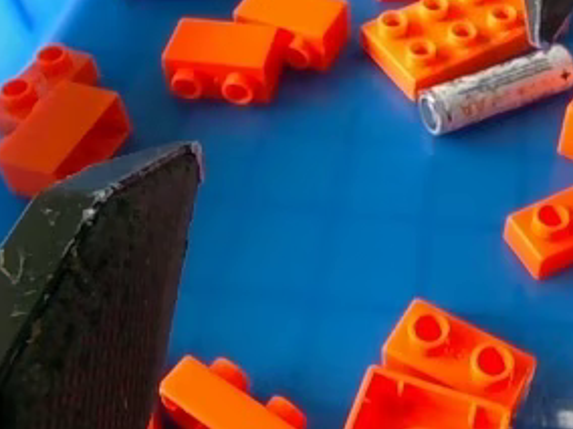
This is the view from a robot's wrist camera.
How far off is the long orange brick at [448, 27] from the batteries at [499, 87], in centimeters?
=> Roughly 2.9 centimeters.
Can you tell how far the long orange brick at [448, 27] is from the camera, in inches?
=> Looks like 9.2 inches.
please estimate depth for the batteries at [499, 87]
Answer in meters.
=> Approximately 0.217 meters.
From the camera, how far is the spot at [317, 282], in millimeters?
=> It's 199 millimeters away.
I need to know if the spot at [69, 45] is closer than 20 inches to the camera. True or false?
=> True.
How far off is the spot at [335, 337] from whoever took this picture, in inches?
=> Somewhere near 7.4 inches.
